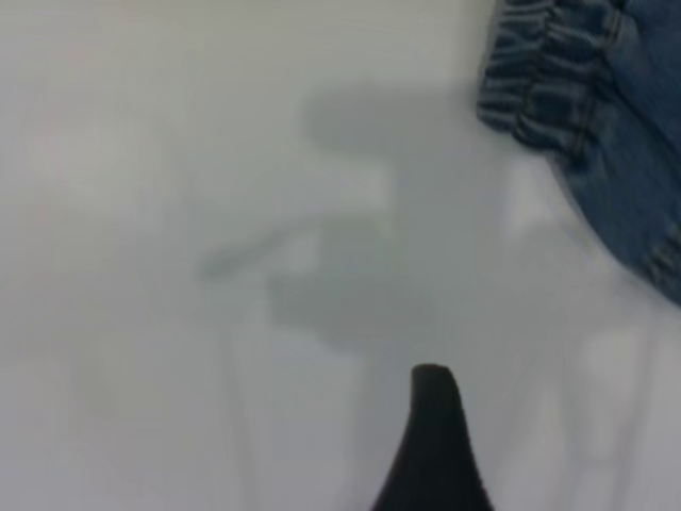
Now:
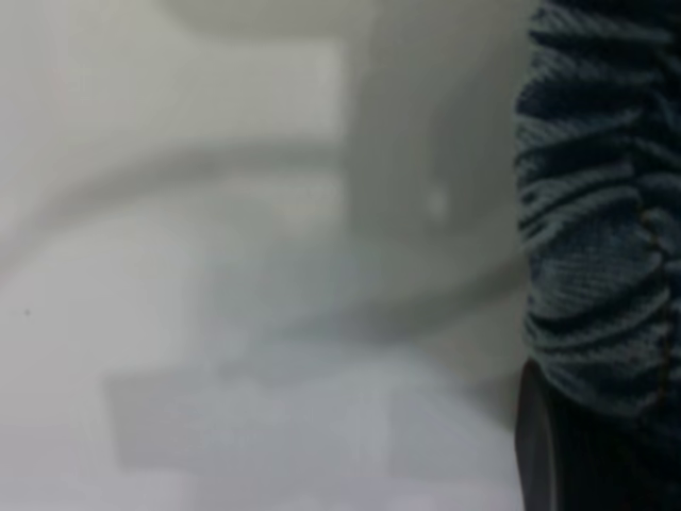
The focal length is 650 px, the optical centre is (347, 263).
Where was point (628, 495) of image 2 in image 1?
on the gripper
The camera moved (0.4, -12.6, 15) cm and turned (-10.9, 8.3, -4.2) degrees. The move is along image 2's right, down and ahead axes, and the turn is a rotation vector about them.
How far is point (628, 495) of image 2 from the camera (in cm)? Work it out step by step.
Match in image 1: it moves with the camera, so can't triangulate
Estimated depth ≈ 8.6 cm
